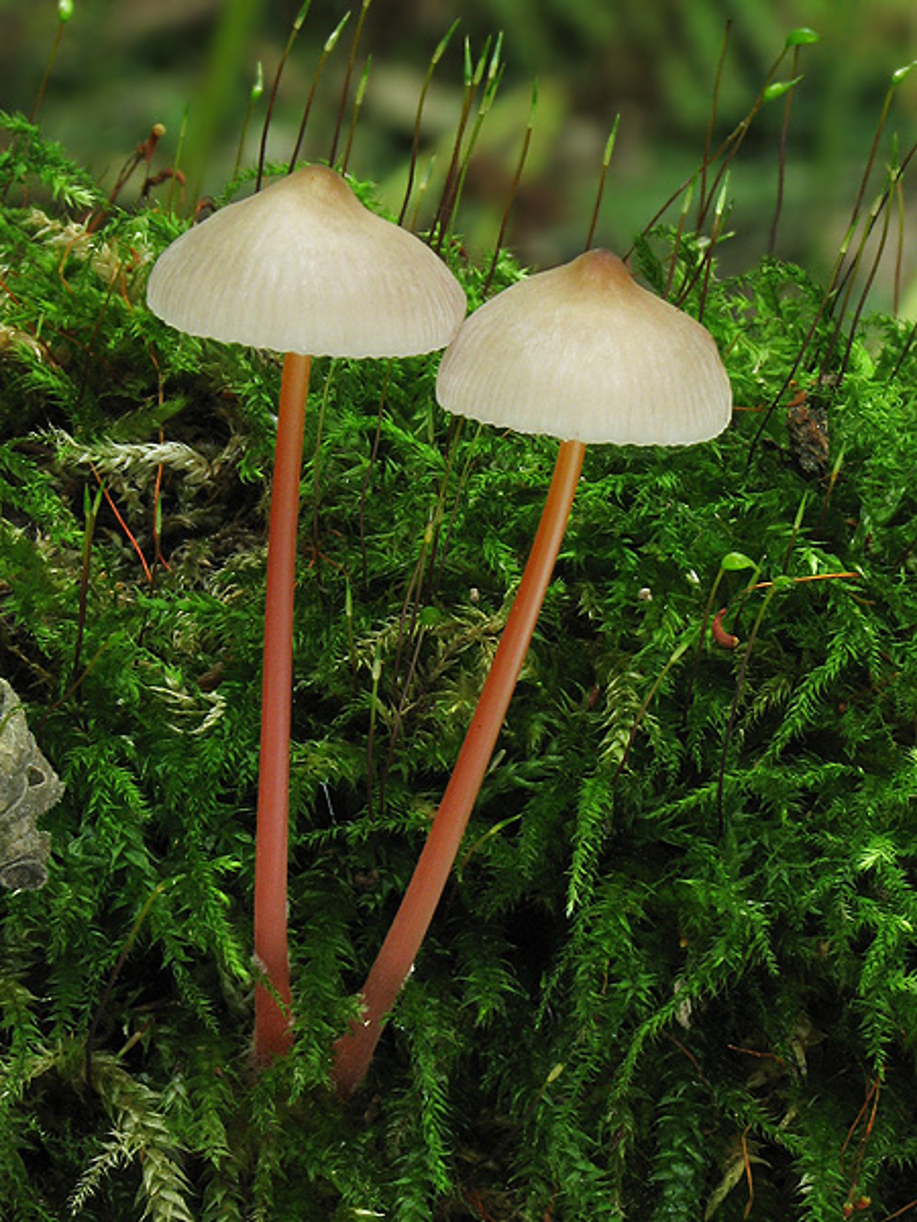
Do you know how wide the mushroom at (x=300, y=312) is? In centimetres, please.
~2.7 centimetres

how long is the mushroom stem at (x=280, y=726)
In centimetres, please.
~6.8 centimetres

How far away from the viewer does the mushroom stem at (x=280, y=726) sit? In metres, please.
~0.189 metres

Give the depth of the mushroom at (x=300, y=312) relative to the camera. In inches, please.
~6.7 inches

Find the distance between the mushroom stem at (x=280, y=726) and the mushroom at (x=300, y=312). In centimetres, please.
~4.2 centimetres

